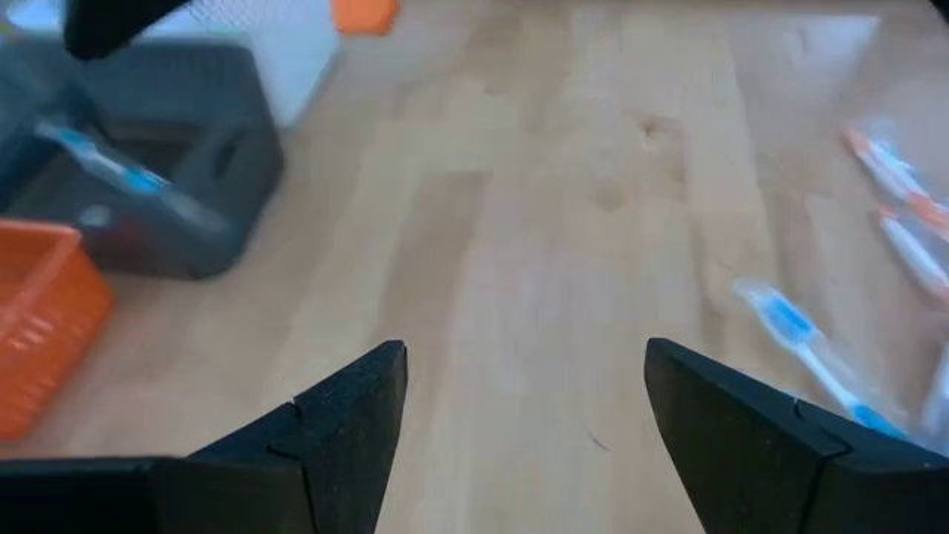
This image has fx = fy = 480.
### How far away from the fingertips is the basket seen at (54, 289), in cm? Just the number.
26.9

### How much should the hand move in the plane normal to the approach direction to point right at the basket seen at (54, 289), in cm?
23.1 to the left, 3.8 down

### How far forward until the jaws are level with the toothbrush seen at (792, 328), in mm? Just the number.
136

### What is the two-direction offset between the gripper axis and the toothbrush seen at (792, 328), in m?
0.159 to the right, 0.062 down

